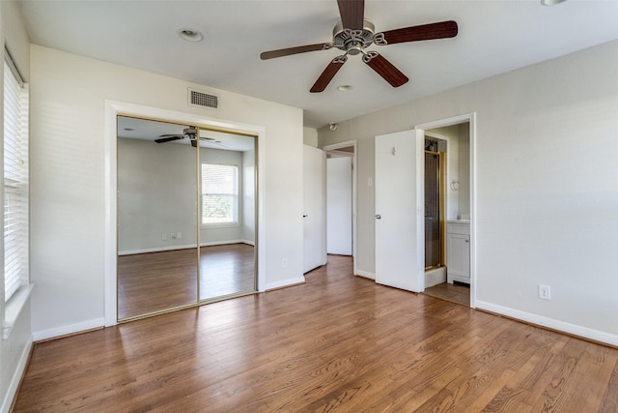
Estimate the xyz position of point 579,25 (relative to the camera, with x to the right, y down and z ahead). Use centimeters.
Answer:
(206, -137, 219)

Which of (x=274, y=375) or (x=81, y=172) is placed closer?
(x=274, y=375)

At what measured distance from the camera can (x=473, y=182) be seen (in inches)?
128

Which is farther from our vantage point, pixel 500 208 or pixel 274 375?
pixel 500 208

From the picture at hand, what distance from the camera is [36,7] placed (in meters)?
2.00

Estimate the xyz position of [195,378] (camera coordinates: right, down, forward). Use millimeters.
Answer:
(-772, 1169, 1966)

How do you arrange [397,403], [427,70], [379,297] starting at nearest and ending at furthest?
[397,403], [427,70], [379,297]

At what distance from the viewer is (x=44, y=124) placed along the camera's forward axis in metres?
2.50

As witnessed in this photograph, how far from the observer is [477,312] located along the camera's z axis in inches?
123

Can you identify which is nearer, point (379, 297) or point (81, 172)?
point (81, 172)

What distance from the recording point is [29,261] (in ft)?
7.98

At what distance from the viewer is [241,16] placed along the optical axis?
2098 mm

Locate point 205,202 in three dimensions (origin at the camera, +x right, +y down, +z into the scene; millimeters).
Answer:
(-1275, -47, 3551)

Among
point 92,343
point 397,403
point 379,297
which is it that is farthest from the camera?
point 379,297

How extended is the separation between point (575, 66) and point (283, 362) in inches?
141

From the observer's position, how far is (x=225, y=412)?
1651mm

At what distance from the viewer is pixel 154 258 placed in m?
3.46

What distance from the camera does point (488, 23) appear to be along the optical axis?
7.10 feet

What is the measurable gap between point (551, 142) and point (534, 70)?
2.43ft

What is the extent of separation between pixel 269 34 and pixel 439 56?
1.56 metres

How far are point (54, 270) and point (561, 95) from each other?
485 cm

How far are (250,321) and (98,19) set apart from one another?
2818mm

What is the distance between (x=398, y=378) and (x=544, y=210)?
7.08ft
